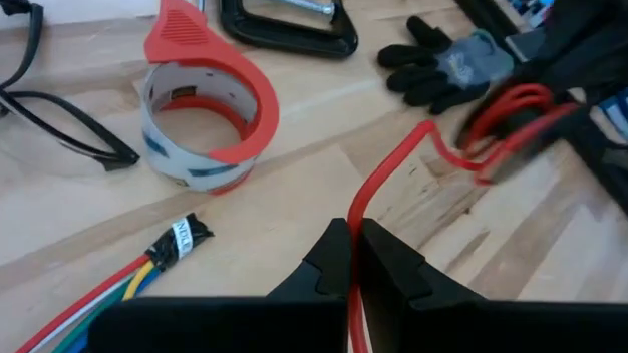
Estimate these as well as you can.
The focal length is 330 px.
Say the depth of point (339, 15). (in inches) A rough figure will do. Estimated at 14 inches.
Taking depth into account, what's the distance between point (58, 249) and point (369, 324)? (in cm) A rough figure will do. It's about 20 centimeters.
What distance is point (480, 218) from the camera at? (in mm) That's 344 millimeters.
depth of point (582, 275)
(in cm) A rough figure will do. Maybe 37 centimeters.
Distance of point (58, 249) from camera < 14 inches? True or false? True.
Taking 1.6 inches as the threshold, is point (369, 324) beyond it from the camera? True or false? True.
